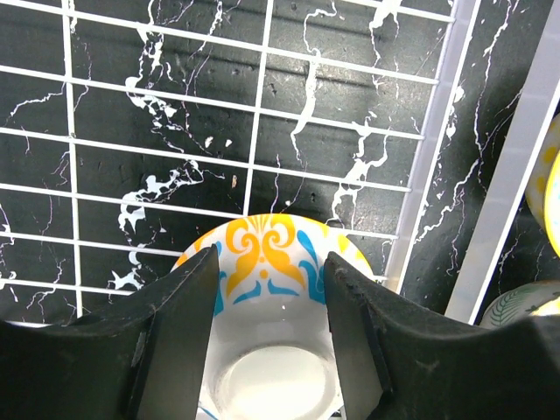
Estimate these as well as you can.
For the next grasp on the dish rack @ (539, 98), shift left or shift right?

Right.

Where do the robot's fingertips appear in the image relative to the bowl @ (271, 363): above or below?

Above.

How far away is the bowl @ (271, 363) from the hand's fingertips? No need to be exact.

4 centimetres.

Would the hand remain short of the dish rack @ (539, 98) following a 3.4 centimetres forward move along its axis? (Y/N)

N.

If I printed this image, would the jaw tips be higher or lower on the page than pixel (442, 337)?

Higher.

